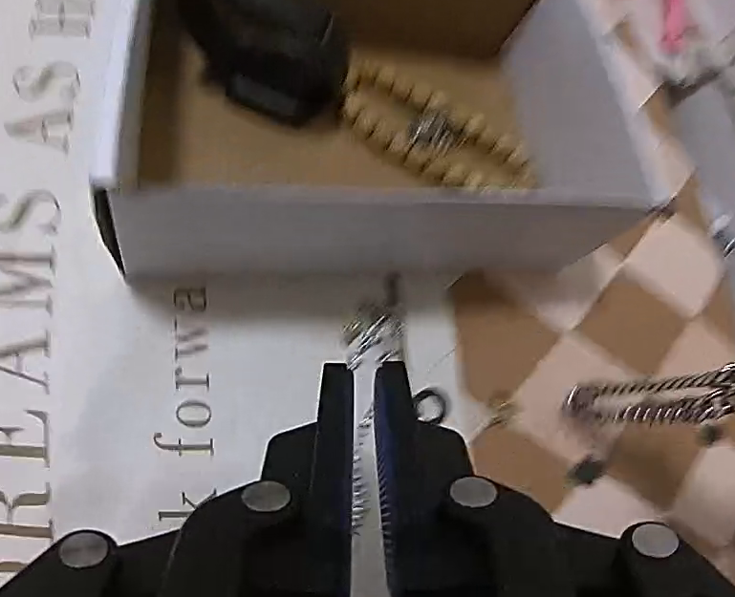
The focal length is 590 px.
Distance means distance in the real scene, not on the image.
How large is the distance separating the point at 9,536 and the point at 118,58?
152 millimetres

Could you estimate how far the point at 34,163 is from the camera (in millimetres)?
191

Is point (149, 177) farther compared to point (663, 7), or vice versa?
point (663, 7)

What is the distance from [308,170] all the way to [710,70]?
0.797 m

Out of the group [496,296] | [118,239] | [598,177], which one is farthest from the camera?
[496,296]

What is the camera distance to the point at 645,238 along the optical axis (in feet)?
0.893

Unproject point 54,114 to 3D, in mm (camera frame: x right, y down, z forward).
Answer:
(-123, -70, 199)

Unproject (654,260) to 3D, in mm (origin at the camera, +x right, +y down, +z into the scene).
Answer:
(144, -16, 270)

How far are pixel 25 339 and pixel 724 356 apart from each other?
1.035 feet

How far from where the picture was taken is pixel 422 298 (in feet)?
0.738

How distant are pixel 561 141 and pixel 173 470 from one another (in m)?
0.199

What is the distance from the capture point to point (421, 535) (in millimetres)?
79

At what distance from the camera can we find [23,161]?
0.190 meters

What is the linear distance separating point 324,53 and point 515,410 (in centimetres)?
15.3

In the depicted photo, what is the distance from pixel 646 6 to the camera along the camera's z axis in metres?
0.764

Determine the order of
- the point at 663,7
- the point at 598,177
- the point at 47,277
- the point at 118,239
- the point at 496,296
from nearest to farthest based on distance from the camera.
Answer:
the point at 118,239
the point at 47,277
the point at 598,177
the point at 496,296
the point at 663,7

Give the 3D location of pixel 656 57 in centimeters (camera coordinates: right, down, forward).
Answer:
(42.9, -34.0, 73.4)

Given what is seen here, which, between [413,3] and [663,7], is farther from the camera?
[663,7]

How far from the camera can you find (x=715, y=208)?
0.701 metres

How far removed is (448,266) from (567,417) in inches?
3.17

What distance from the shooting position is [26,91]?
0.197 m

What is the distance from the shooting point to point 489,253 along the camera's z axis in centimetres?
21.0

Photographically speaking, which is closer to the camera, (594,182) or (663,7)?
(594,182)
